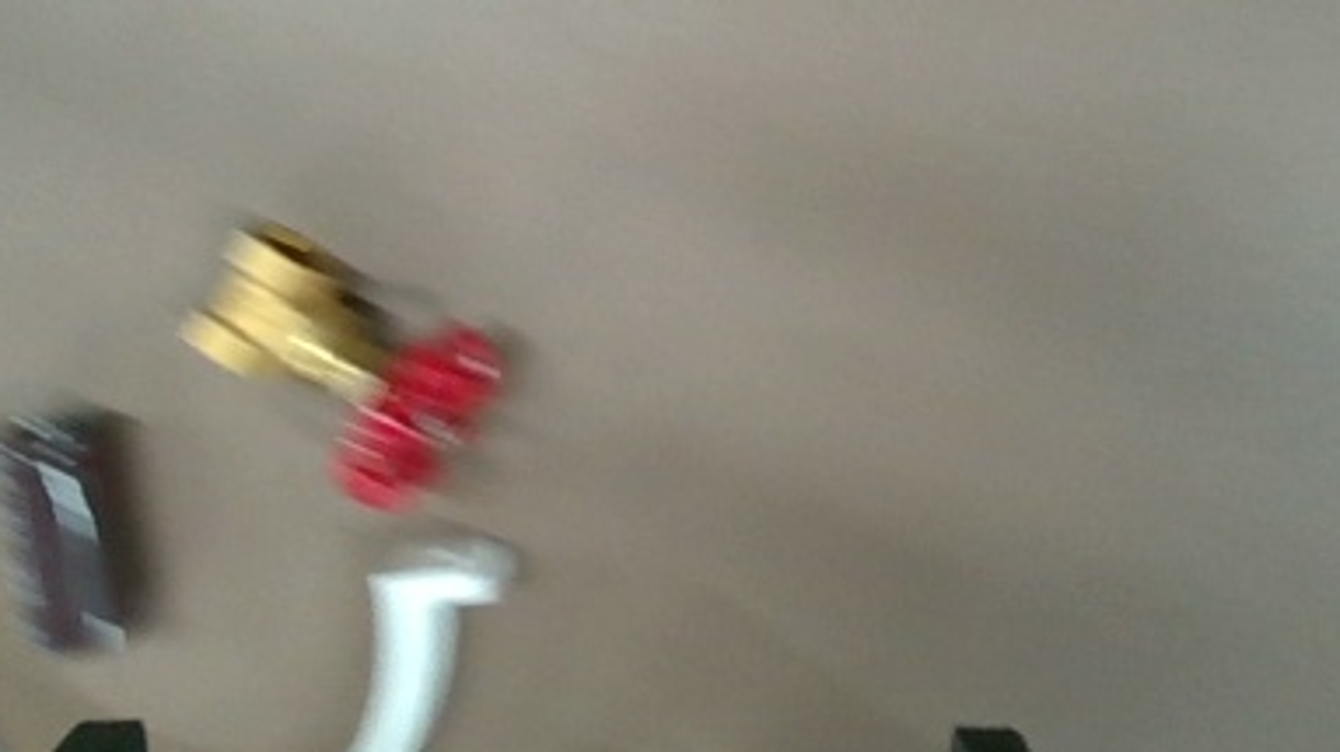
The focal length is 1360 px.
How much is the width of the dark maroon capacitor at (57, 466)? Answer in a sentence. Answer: A gripper closing on the dark maroon capacitor at (57, 466) needs an opening of about 3.2 cm.
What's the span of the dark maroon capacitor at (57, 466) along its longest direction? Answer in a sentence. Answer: Based on the photo, the length of the dark maroon capacitor at (57, 466) is estimated at 6.4 cm.
